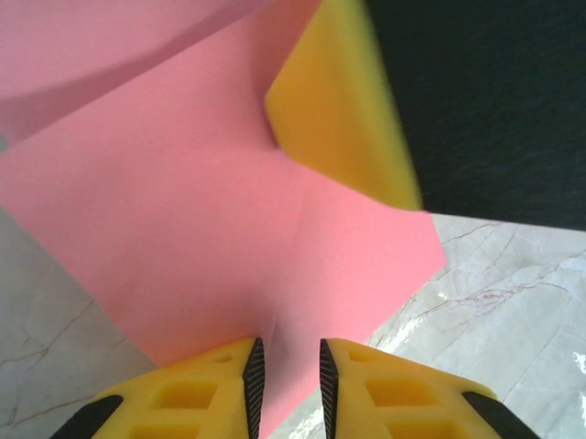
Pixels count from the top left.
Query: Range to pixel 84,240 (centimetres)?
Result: 7 cm
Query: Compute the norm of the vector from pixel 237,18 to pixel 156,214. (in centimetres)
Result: 5 cm
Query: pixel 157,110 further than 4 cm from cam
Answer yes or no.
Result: yes
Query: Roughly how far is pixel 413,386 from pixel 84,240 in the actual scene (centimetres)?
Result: 7 cm
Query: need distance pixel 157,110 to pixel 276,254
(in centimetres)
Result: 4 cm
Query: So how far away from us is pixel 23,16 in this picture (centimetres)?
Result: 7 cm
